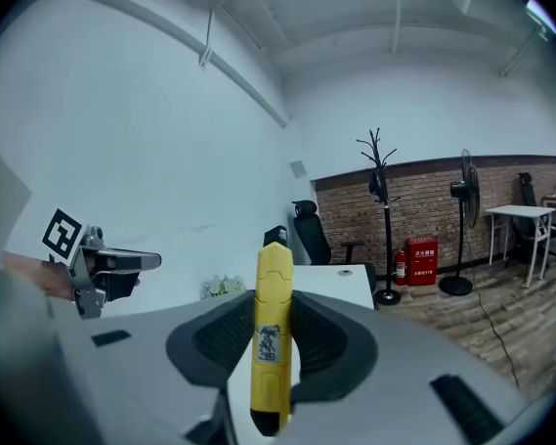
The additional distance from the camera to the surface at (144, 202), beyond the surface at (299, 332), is 0.3 metres.
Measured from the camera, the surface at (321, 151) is 1.8 metres away.
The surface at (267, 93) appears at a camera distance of 1.3 metres.
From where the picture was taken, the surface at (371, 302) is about 0.4 metres away.
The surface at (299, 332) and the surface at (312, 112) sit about 2.4 metres from each other.
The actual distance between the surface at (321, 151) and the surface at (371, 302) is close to 1.9 metres.
